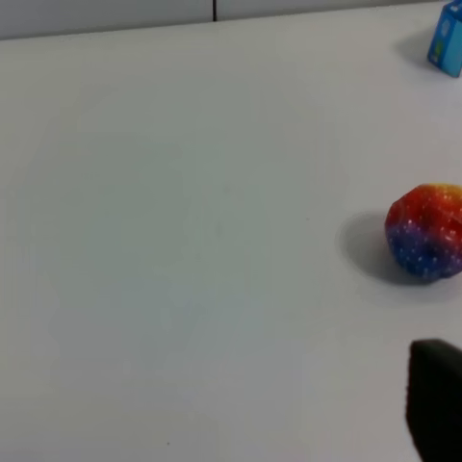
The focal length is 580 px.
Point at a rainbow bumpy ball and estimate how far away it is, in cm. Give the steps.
Location: (437, 231)
Edges: (416, 186), (459, 272)
Apparent span = sqrt((459 - 416)**2 + (272 - 186)**2) = 96 px
Actual span ~ 6.8 cm
Depth = focal length * actual span / apparent span = 580 * 6.8 / 96 = 41.1 cm
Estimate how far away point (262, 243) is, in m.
0.477
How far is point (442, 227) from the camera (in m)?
0.413
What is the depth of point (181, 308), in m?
0.441
